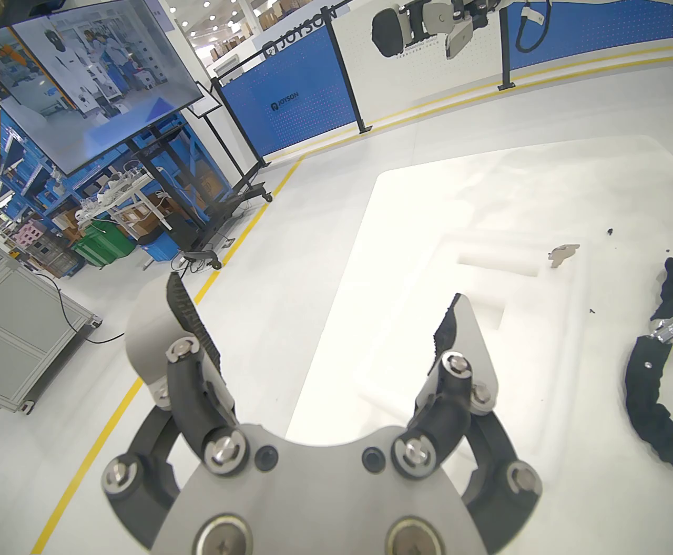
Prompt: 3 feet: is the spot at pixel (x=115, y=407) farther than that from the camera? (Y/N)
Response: Y

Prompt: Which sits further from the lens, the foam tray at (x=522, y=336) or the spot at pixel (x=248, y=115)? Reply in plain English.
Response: That's the spot at pixel (x=248, y=115).

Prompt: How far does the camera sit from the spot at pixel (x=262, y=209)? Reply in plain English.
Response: 8.3 feet from the camera.

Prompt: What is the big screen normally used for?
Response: Displaying images or video

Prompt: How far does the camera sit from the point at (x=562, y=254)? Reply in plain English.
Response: It's about 1.0 feet away.

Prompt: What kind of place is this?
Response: It looks like a bright industrial workspace with a pale floor and yellow floor lines.

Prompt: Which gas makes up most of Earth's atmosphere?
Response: Nitrogen

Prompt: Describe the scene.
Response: A two-fingered gripper is open in front of a white work surface that holds a white tray-like block with recesses and a small metallic part. A black, sleeve-covered item sits at the right edge, and part of another robot arm hangs at the top. Behind are blue and white partition panels, a large screen on a wheeled stand, and shelves with bins and boxes.

